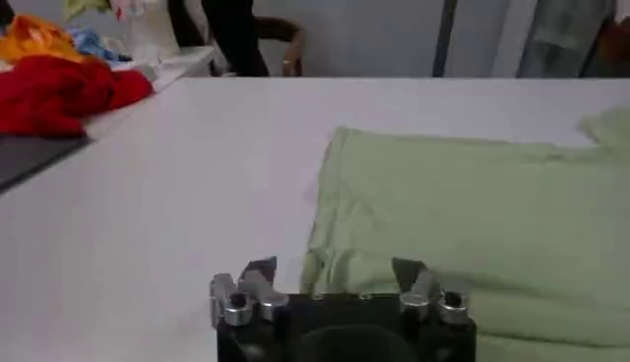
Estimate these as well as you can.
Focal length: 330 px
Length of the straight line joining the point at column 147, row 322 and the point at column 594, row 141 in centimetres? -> 57.1 centimeters.
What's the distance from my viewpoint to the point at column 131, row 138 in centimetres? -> 48.4 centimeters.
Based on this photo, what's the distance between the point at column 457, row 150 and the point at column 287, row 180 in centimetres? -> 22.8 centimeters.
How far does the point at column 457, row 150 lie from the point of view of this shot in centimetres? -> 42.9 centimeters.
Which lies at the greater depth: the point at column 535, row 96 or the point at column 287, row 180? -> The point at column 535, row 96.
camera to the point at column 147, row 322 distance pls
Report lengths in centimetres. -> 24.3 centimeters.
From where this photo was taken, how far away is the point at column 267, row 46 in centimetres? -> 185.4 centimeters.
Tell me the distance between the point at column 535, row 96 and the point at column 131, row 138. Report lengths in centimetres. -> 67.6 centimeters.
